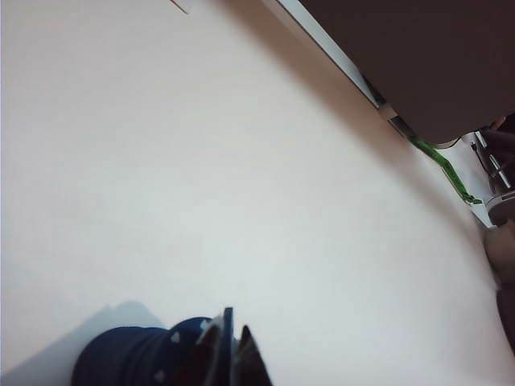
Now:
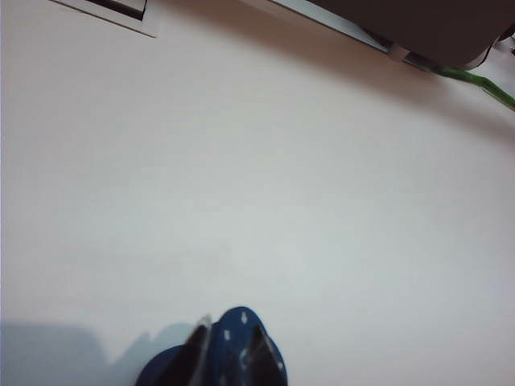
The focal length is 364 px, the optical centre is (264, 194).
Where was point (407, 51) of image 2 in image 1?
[395, 114]
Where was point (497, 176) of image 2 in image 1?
[435, 249]
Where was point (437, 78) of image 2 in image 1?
[410, 146]
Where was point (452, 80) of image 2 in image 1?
[421, 152]
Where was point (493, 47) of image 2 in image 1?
[461, 138]
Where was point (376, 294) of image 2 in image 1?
[317, 326]
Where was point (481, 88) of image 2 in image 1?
[441, 168]
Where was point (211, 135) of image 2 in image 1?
[213, 128]
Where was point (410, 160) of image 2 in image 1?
[373, 212]
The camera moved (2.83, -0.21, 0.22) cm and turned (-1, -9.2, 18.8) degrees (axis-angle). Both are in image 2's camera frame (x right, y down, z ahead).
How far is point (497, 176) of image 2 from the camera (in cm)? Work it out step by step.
Match in image 1: (435, 249)
Lens distortion: small
With the camera's turn undone = (435, 249) rotated by (1, 9.2, -18.8) degrees = (520, 174)
Shift in x = 520 - 497 = 23 px
Pixels from centre = 520 - 264 = 256 px
Depth = (focal length * move right - pixels from centre * move ahead) / shift = (364 * 2.83 - 256 * 0.22) / 23 = (1030.12 - 56.32) / 23 = 973.8 / 23 = 42.3 cm
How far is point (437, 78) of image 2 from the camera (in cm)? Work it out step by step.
Match in image 1: (410, 146)
Lens distortion: small
With the camera's turn undone = (410, 146) rotated by (1, 9.2, -18.8) degrees = (456, 77)
Shift in x = 456 - 437 = 19 px
Pixels from centre = 456 - 264 = 192 px
Depth = (focal length * move right - pixels from centre * move ahead) / shift = (364 * 2.83 - 192 * 0.22) / 19 = (1030.12 - 42.24) / 19 = 987.88 / 19 = 52.0 cm
